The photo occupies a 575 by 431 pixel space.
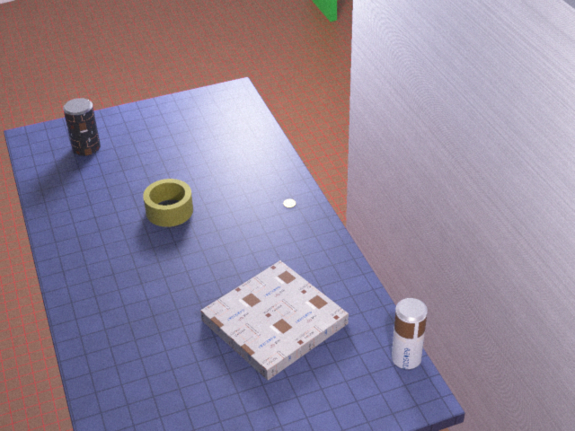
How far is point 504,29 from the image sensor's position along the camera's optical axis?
1.635 m

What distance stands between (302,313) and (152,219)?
427mm

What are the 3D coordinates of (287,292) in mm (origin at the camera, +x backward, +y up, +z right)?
(-1672, -145, -1)

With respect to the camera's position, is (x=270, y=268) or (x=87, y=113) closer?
(x=270, y=268)

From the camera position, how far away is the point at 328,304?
1.645 metres

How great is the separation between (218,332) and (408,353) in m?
0.348

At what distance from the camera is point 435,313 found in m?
2.286

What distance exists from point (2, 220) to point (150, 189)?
1.402 meters

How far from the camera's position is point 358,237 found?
2706 mm

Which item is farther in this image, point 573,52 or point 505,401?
point 505,401

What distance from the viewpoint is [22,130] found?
213.6 cm

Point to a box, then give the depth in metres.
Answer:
[274, 319], 1.621 metres

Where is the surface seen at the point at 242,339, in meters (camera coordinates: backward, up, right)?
(-1.585, -0.223, -0.081)

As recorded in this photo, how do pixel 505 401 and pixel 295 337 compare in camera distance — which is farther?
pixel 505 401

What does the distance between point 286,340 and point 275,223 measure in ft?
1.155

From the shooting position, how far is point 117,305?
1.694 m

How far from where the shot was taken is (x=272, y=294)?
1667 mm

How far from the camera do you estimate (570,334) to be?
5.529 feet
